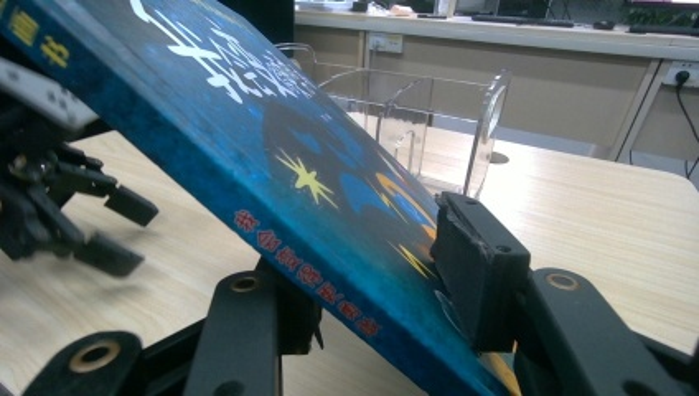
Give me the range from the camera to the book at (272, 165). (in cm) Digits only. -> 7.1
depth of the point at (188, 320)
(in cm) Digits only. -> 25.8
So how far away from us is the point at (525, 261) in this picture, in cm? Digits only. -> 7.3
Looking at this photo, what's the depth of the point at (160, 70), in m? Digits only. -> 0.064
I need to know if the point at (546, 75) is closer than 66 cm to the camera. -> no
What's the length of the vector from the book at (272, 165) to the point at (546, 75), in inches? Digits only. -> 66.1
